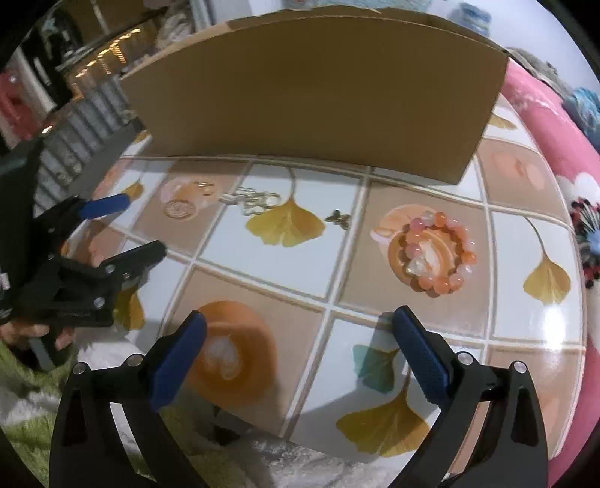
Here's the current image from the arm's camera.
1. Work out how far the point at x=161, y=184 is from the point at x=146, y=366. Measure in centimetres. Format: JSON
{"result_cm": 19.3}
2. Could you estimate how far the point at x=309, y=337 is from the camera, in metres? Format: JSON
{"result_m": 0.114}
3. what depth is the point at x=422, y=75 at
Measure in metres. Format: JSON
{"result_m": 0.082}
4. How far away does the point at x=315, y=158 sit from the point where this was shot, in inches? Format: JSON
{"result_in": 6.8}
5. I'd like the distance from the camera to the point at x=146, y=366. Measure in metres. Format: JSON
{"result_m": 0.058}
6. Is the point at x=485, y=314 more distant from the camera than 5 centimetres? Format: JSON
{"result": true}
